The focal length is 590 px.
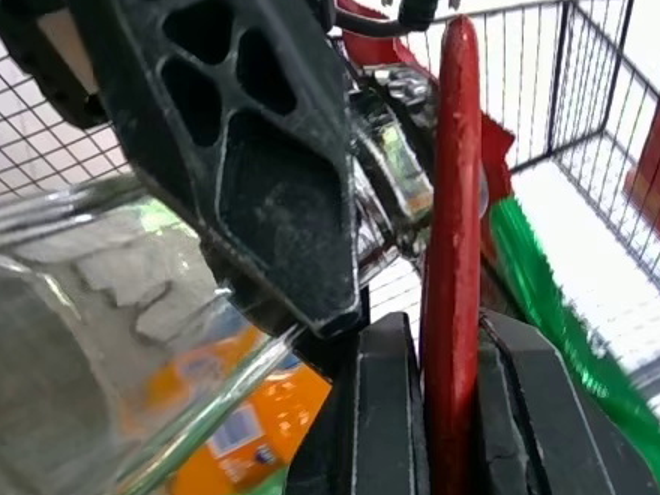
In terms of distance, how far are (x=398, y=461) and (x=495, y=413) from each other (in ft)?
0.041

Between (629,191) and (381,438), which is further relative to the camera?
(629,191)

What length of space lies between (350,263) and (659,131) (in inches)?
15.53

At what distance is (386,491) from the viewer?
5.8 centimetres

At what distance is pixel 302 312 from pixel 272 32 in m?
0.033

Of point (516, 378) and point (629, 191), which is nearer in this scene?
point (516, 378)

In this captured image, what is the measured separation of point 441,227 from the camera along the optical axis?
71 millimetres

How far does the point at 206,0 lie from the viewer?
7.1 cm

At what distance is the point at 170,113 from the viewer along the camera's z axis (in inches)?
2.69

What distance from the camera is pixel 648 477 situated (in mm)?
58

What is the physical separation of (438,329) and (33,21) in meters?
0.086

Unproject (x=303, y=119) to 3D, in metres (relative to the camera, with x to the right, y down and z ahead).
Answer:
(-0.003, -0.015, 0.069)

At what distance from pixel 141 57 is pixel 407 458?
5.4cm

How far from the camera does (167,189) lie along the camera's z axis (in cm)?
7.1

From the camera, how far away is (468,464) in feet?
0.210

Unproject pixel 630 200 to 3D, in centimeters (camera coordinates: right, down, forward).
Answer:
(24.7, -3.9, 46.8)

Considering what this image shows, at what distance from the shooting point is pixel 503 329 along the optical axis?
80 mm

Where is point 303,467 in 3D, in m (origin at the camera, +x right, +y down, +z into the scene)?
(-0.003, 0.025, 0.065)

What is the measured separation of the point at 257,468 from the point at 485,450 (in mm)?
329

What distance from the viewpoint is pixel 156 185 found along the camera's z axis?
0.236 feet

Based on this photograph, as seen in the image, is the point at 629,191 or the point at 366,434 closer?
the point at 366,434
